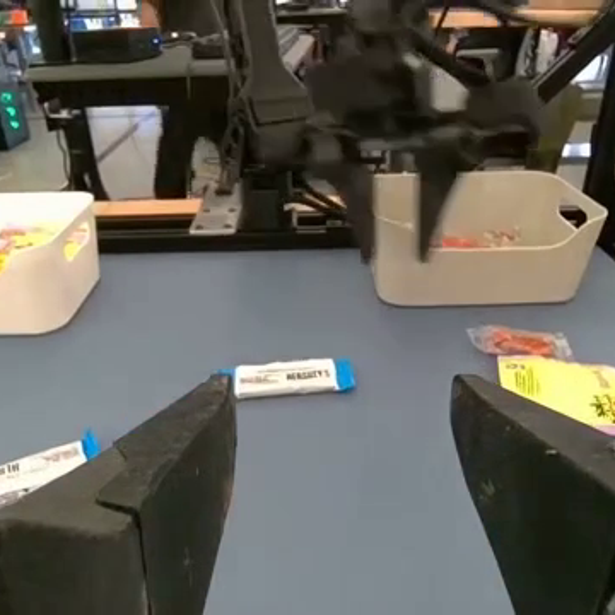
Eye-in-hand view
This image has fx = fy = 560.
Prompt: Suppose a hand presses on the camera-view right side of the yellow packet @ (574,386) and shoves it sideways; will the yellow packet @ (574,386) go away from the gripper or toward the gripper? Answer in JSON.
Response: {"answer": "toward the gripper"}

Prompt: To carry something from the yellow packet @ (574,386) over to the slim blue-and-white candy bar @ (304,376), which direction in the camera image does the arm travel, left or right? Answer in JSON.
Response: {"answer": "left"}

